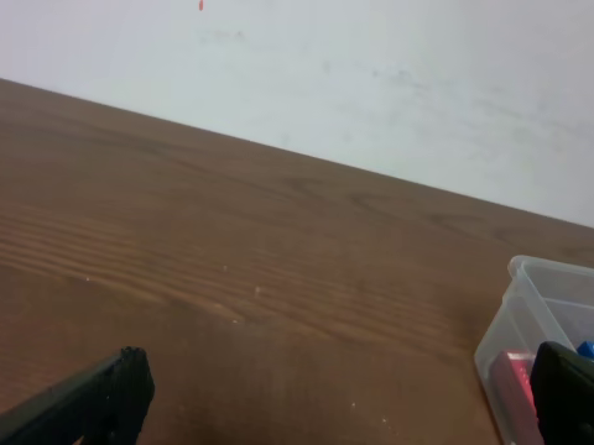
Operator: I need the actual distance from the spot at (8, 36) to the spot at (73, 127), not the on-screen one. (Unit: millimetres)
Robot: 182
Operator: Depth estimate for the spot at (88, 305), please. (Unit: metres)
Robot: 0.306
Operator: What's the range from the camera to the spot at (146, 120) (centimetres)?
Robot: 60.2
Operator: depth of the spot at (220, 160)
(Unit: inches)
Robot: 21.4
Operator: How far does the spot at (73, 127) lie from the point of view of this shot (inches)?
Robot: 21.2
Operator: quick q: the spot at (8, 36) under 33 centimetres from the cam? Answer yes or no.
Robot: no
